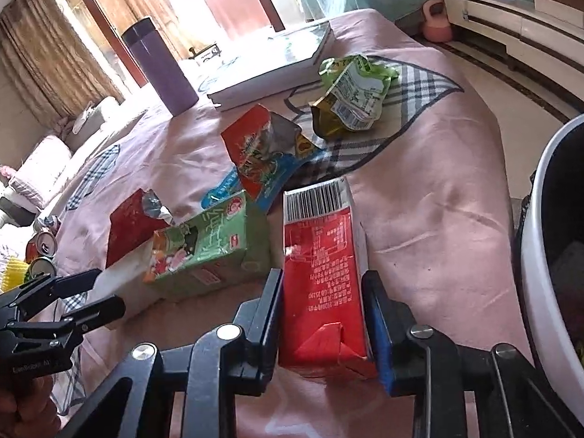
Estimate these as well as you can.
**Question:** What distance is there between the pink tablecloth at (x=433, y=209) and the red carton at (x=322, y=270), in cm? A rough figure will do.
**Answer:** About 8cm.

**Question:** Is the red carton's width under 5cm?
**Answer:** yes

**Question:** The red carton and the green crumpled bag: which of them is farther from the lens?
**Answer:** The green crumpled bag is the more distant one.

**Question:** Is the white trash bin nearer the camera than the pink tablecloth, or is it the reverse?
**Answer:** The white trash bin is closest.

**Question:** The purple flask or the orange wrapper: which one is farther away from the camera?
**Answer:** The purple flask lies farther out.

